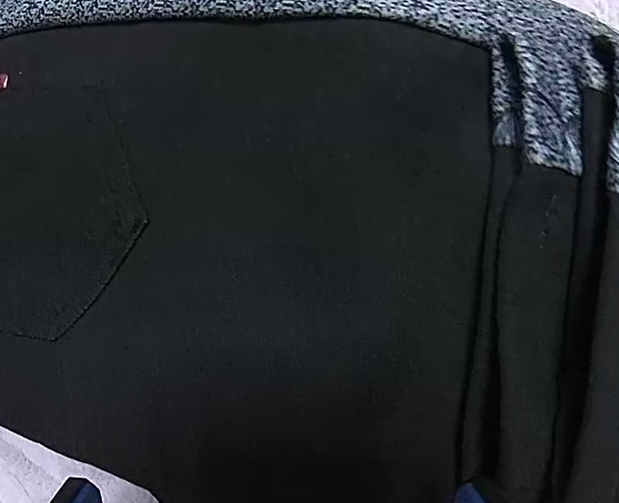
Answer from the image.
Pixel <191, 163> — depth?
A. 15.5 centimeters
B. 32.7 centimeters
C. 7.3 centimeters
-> A
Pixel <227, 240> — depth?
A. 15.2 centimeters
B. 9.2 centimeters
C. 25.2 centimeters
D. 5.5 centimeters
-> A
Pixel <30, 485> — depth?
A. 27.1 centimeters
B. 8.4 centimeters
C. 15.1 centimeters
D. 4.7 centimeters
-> C
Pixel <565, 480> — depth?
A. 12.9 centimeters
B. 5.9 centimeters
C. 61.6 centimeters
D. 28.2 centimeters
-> A
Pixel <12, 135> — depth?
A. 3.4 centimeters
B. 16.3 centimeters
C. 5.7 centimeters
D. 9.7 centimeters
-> B
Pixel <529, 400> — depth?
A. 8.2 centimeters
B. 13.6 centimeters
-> B
